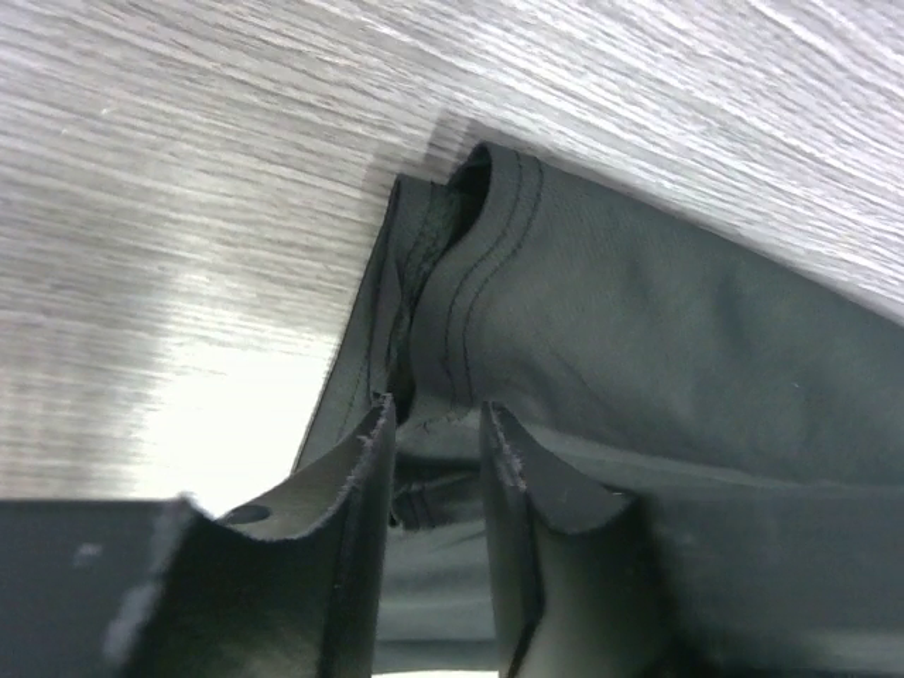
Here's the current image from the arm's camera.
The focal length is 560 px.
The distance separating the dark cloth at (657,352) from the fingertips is 83 millimeters.
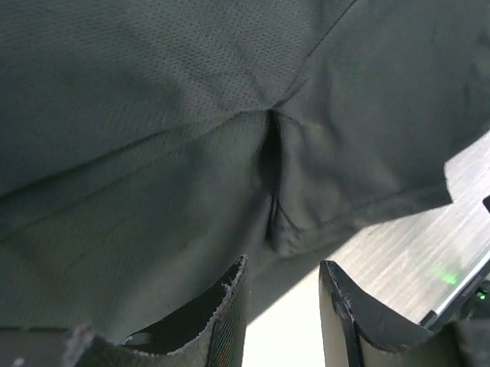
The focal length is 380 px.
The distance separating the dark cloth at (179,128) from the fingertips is 64 millimeters.
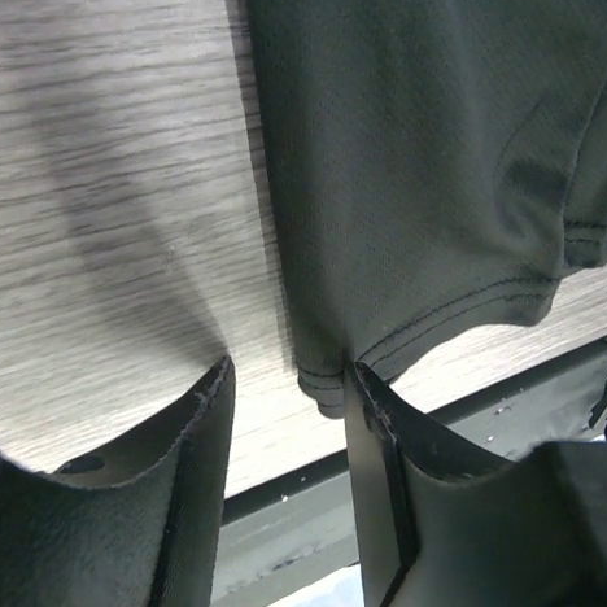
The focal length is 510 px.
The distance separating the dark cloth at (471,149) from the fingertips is 78 millimeters.
